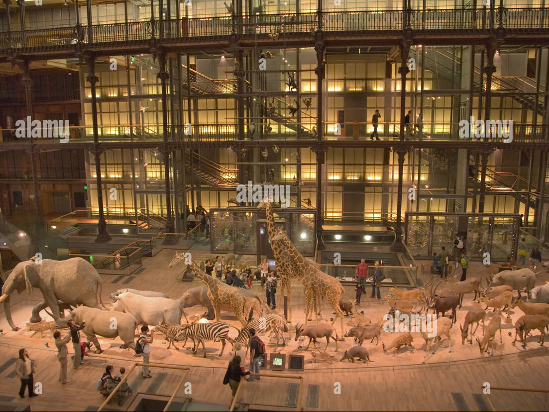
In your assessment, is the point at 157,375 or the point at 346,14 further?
the point at 346,14

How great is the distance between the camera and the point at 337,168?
27711mm

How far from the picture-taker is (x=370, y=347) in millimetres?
14077

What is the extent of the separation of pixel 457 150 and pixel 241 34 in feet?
40.2

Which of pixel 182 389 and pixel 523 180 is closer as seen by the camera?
pixel 182 389

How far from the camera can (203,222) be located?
25.8 m

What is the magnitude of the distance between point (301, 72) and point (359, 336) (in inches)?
658

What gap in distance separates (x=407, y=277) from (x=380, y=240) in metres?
4.73

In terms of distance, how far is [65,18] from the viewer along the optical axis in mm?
29295

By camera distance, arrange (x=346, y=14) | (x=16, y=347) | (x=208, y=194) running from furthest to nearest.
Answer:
(x=208, y=194) > (x=346, y=14) > (x=16, y=347)

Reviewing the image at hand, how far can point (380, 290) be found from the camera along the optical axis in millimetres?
18382

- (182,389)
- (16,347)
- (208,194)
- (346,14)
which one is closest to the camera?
(182,389)

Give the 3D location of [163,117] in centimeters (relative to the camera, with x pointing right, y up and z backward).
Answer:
(-529, 422, -2459)

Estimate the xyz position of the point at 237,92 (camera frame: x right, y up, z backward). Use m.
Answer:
(-1.75, 5.37, -24.53)

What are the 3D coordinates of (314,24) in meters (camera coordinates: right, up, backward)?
(1.75, 7.87, -22.67)

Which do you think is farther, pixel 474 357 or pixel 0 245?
pixel 0 245

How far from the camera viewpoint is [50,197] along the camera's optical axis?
1303 inches

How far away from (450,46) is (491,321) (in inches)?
595

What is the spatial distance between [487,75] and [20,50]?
21285mm

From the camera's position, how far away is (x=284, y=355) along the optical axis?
42.8 ft

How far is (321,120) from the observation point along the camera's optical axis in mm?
22814

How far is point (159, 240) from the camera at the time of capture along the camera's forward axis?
24744mm

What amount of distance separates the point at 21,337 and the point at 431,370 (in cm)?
1151
